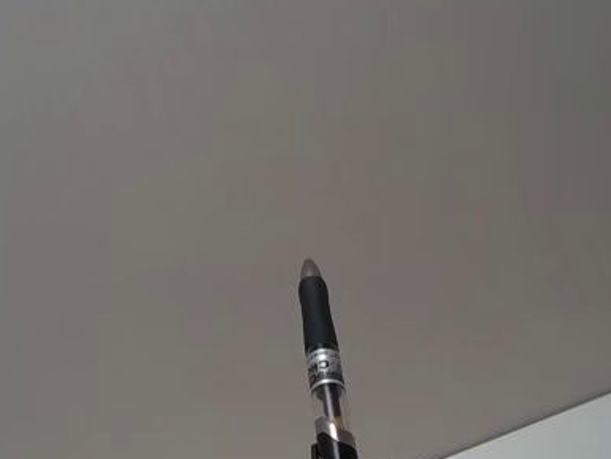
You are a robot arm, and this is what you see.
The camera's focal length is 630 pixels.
- depth to the pen at (329, 393): 0.17 meters.
- sensor-to-point at (518, 81) distance: 0.37 meters.
- the point at (208, 280) camera distance: 0.34 meters.
